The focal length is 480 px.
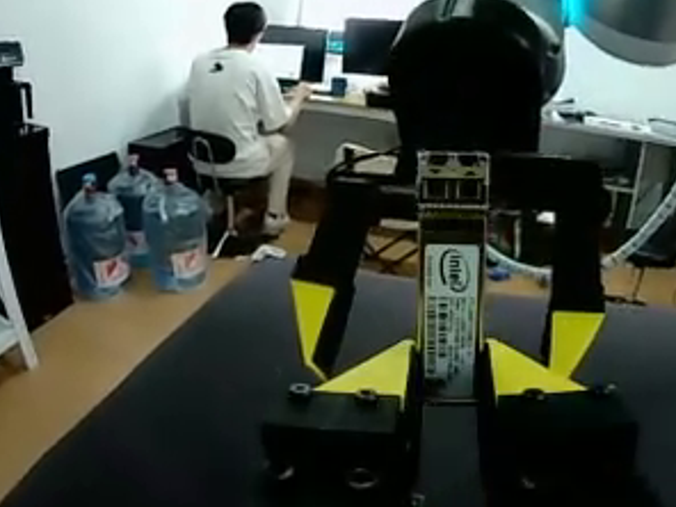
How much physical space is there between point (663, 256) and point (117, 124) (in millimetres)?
2627

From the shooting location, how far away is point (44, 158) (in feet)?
5.010

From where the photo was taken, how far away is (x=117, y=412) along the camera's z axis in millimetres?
394

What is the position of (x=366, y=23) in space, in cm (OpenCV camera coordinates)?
(13.2, -135.5, 263.2)

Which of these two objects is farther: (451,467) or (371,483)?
(451,467)

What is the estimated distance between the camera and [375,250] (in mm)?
2351

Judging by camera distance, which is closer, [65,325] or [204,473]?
[204,473]

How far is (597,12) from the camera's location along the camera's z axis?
256 mm

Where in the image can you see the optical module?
[451,268]

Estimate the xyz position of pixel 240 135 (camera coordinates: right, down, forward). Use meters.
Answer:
(-0.448, -0.508, 2.093)

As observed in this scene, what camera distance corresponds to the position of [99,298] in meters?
1.849

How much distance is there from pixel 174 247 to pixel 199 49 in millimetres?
1467

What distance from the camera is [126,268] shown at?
1929 mm

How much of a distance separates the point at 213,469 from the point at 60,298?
5.626 feet

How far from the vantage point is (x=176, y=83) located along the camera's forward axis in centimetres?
261.6

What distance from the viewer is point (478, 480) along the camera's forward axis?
1.127 ft

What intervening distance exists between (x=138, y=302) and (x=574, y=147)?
2372mm

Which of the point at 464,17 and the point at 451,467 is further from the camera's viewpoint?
the point at 451,467
